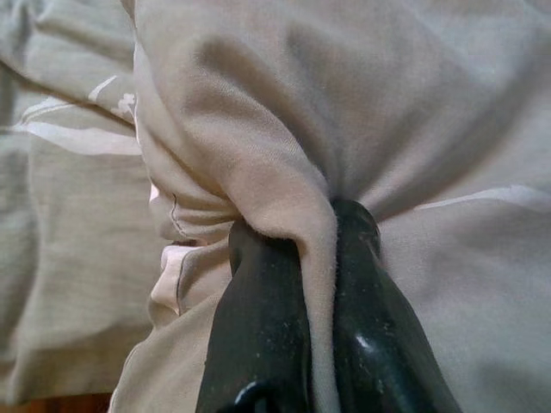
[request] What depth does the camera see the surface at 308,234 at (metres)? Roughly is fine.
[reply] 0.06
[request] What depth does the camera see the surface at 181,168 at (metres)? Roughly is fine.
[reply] 0.11
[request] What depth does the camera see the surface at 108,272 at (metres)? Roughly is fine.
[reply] 0.22
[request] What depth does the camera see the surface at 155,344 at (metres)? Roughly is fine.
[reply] 0.11
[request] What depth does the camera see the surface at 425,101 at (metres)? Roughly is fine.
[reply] 0.10
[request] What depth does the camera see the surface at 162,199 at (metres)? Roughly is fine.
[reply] 0.12
